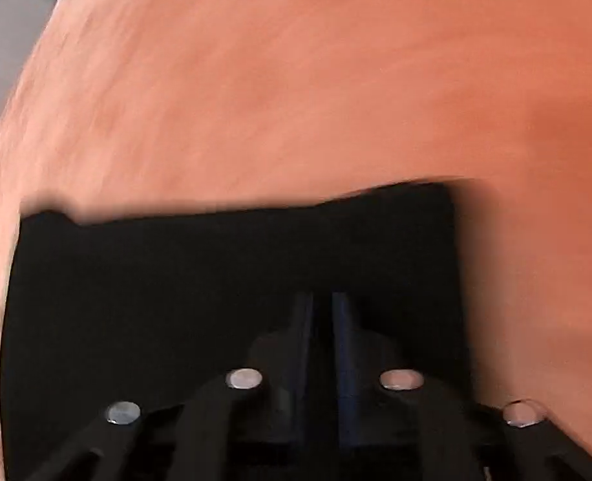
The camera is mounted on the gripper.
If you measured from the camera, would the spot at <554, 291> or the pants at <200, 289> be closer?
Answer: the spot at <554, 291>
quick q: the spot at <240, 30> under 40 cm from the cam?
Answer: yep
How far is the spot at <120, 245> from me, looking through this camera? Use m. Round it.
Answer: ~0.21 m
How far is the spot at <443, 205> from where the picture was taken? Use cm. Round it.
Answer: ~14 cm
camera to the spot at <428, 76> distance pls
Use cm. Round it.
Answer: ~17 cm
